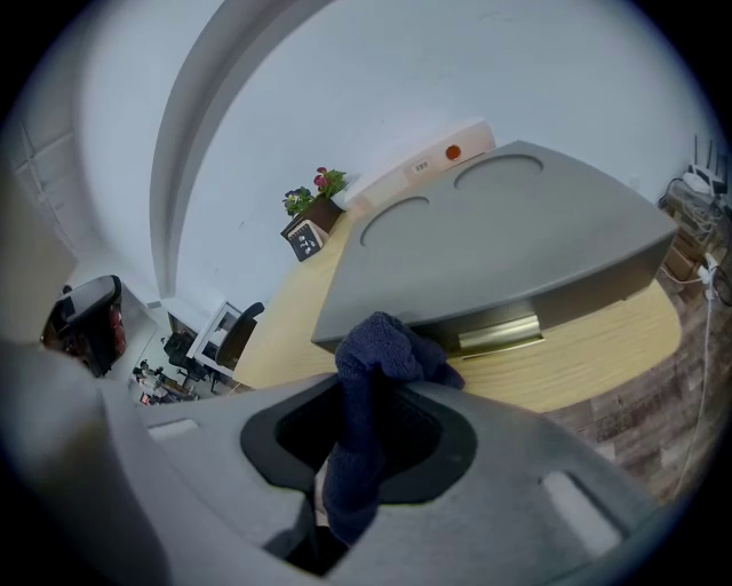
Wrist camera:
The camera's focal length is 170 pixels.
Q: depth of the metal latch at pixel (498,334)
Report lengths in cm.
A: 6.9 cm
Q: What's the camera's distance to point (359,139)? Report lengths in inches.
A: 16.8 in
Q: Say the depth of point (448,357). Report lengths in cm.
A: 10.4 cm
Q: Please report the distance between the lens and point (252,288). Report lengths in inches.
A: 44.1 in
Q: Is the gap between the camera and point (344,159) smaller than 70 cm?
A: yes
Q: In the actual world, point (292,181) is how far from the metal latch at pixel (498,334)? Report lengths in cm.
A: 72.2 cm
